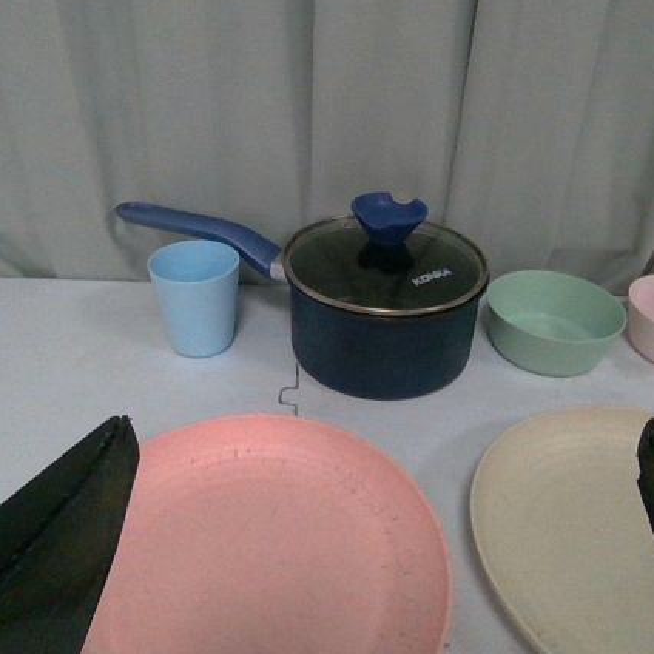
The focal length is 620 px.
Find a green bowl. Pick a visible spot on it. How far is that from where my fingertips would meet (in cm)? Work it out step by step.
Where the fingertips would meet: at (372, 422), depth ~ 10.2 cm
Green bowl: at (554, 323), depth ~ 60.3 cm
Ahead = object depth - fingertip depth = 60.3 - 10.2 = 50.1 cm
Right of the fingertips ~ 22.2 cm
Down from the fingertips ~ 0.8 cm
Distance = sqrt(ahead**2 + right**2 + down**2) = sqrt(50.1**2 + 22.2**2 + 0.8**2) = 54.8 cm
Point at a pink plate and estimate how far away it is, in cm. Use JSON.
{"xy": [276, 534], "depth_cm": 38.8}
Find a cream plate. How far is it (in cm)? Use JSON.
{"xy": [577, 573], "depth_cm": 36.4}
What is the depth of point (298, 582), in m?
0.358
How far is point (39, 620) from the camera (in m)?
0.074
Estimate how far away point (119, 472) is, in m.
0.093
